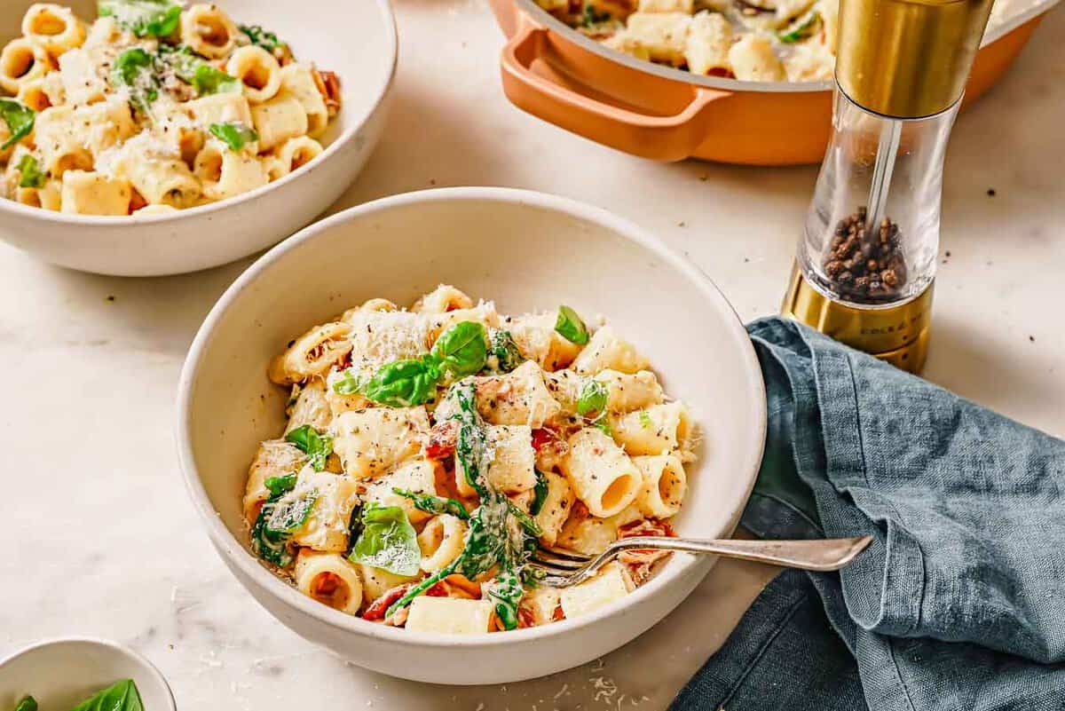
### what is distance between the rigatoni pasta tube at <379, 438> and point <389, 168>
Use inches. A rough figure will do.
8 inches

### please estimate depth for the bowl of pasta at <467, 430>
Use inches. A rough figure will do.
26 inches

### What is the distance between the camera and the rigatoni pasta tube at <379, 438> (inches)? A rough figure will do.
26 inches

### What's the range from the camera to the metal fork at <729, 549> (inches)? A rough figure will do.
24 inches

### From where the camera stands, is point <389, 168> or point <420, 336> closer?
Point <420, 336>

